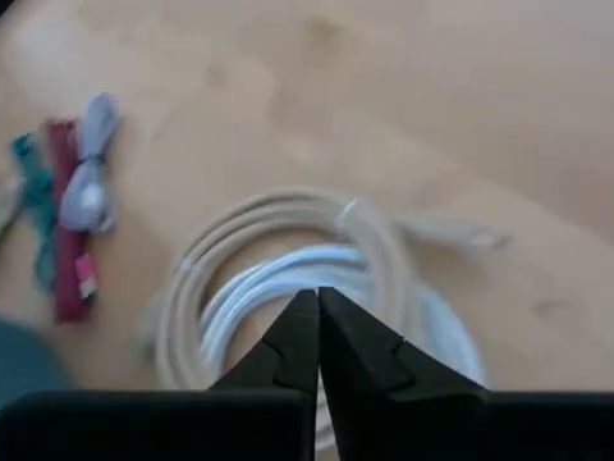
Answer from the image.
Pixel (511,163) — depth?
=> 8.7 in
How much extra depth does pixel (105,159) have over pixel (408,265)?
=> 3.6 in
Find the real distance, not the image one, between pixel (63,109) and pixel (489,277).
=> 14.0 in
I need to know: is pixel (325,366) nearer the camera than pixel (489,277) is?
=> yes
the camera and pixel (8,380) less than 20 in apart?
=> yes
